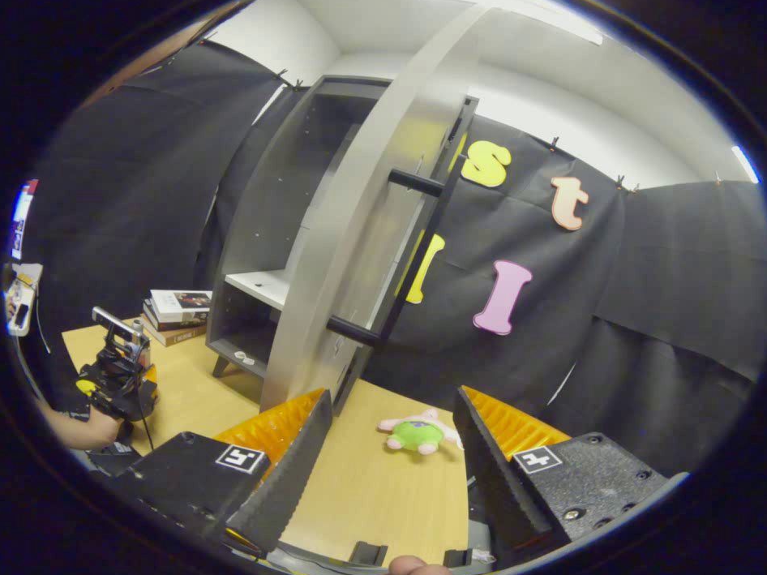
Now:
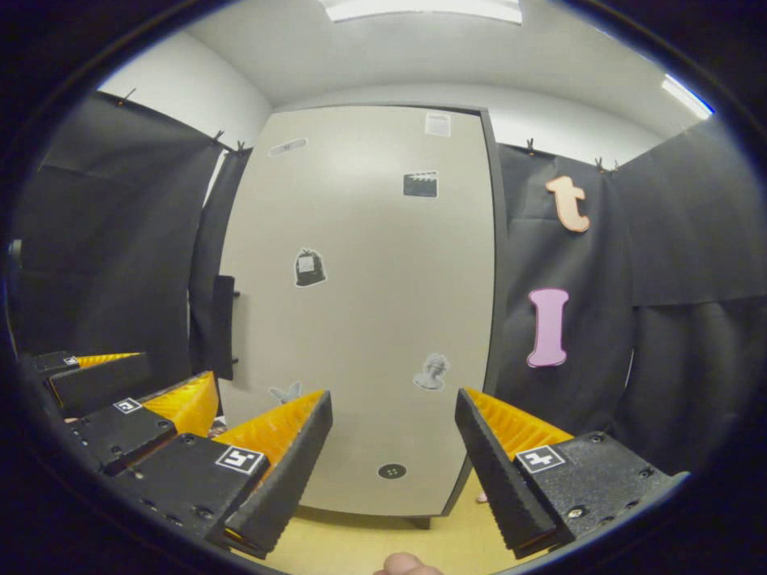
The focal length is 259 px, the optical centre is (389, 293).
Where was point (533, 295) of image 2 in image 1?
[499, 264]
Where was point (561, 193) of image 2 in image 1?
[564, 190]
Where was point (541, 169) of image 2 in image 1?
[555, 165]
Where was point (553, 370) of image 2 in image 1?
[493, 337]
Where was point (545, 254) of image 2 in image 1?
[525, 235]
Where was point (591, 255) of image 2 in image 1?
[570, 253]
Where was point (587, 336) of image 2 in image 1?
[538, 322]
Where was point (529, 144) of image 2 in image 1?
[553, 141]
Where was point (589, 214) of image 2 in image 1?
[584, 218]
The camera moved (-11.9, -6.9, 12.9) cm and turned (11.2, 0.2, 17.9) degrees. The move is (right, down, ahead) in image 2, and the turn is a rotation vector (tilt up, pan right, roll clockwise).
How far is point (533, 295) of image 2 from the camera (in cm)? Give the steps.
In image 1: (499, 264)
Lens distortion: too large to triangulate
Depth: about 80.6 cm
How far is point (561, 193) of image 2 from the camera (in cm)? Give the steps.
In image 1: (564, 190)
Lens distortion: too large to triangulate
Depth: about 81.9 cm
